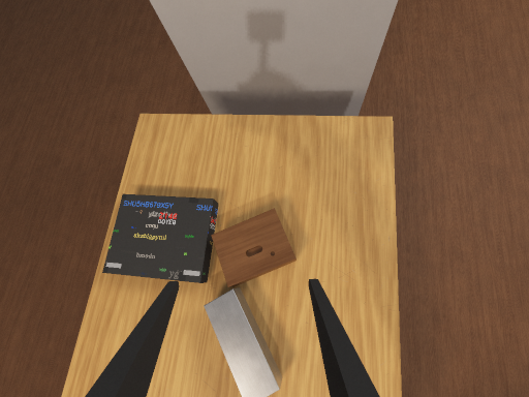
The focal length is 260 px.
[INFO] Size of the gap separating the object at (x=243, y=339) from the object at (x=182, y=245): 3.3 centimeters
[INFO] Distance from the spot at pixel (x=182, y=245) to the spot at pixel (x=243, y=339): 16.8 centimeters
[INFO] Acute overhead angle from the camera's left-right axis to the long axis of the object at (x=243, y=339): 61°
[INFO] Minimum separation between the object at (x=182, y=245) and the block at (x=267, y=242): 1.0 centimeters
